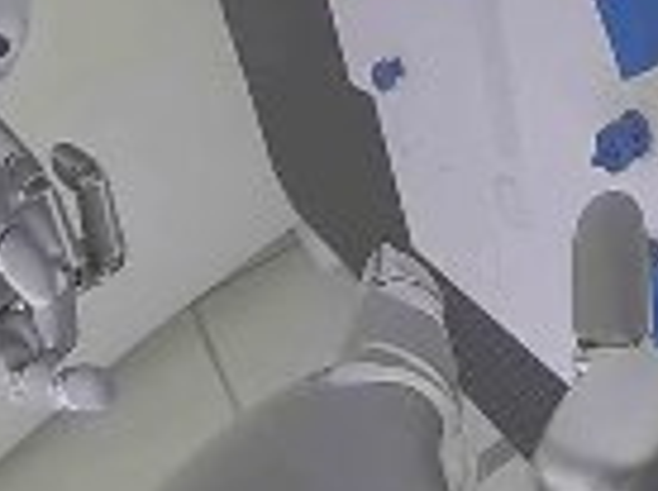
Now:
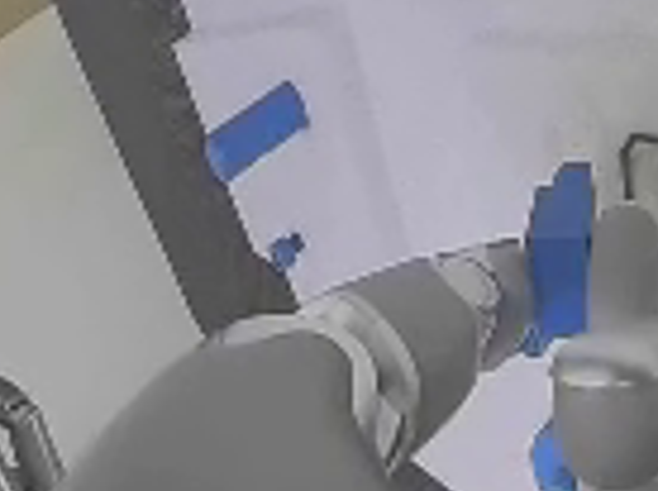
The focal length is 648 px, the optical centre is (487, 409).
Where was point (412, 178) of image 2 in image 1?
[519, 1]
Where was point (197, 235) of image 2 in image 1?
[291, 70]
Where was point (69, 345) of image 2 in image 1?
[140, 187]
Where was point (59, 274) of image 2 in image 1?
[138, 116]
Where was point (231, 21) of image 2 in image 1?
out of view
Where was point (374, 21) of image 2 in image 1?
out of view
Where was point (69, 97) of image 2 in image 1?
out of view
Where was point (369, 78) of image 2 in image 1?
out of view
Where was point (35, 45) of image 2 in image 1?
out of view
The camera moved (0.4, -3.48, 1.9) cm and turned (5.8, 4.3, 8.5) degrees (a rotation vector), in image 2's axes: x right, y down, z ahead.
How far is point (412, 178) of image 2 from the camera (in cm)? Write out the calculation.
Same point in image 1: (519, 1)
Lens distortion: too large to triangulate
Depth ≈ 21.6 cm
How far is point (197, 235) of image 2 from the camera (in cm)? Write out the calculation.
Same point in image 1: (291, 70)
Lens distortion: too large to triangulate
Depth ≈ 48.2 cm
